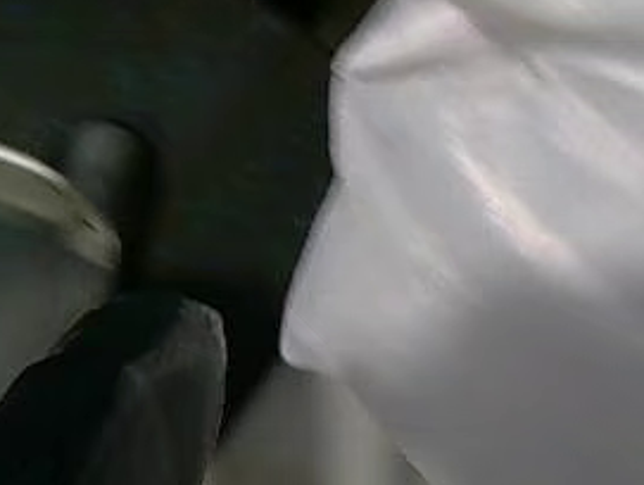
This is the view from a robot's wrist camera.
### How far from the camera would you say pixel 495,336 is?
15.9 centimeters.

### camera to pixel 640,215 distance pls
13.2 centimeters.

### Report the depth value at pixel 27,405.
7.4 centimeters.

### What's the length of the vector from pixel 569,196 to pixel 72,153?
52.9 centimeters.

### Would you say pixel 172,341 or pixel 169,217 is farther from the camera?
Pixel 169,217.

